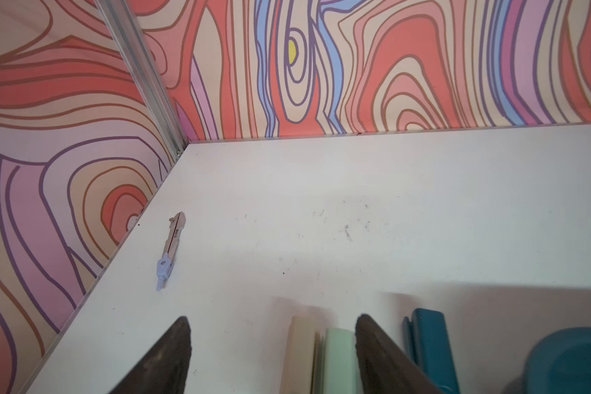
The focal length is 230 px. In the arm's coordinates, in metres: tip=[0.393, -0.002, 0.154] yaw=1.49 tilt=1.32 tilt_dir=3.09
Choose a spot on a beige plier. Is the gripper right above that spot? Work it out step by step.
Beige plier: pixel (299, 354)
Spot straight below the gripper: (285, 392)
Gap right in the image ≈ 0.012 m
Gap up in the image ≈ 0.021 m
Image right, in the arm's axes = (cos(yaw), sin(yaw)) = (cos(1.49), sin(1.49)) = (0.081, 0.997)
Image up, in the arm's axes = (-sin(yaw), cos(yaw)) = (-0.997, 0.081)
Move = gap right × image right + gap up × image up = 0.012 × (0.081, 0.997) + 0.021 × (-0.997, 0.081) = (-0.020, 0.014) m
New position = tip + move = (0.393, -0.002) + (-0.020, 0.014) = (0.373, 0.012) m
Distance to move = √((-0.020)² + 0.014²) = 0.024 m
Lined up (within 0.02 m)? 0.024 ≥ 0.02, so no
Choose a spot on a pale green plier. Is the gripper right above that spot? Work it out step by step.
Pale green plier: pixel (338, 362)
Spot straight below the gripper: (285, 392)
Gap right in the image ≈ 0.039 m
Gap up in the image ≈ 0.014 m
Image right, in the arm's axes = (cos(yaw), sin(yaw)) = (cos(1.49), sin(1.49)) = (0.081, 0.997)
Image up, in the arm's axes = (-sin(yaw), cos(yaw)) = (-0.997, 0.081)
Move = gap right × image right + gap up × image up = 0.039 × (0.081, 0.997) + 0.014 × (-0.997, 0.081) = (-0.011, 0.040) m
New position = tip + move = (0.393, -0.002) + (-0.011, 0.040) = (0.382, 0.038) m
Distance to move = √((-0.011)² + 0.040²) = 0.041 m
Lined up (within 0.02 m)? 0.041 ≥ 0.02, so no
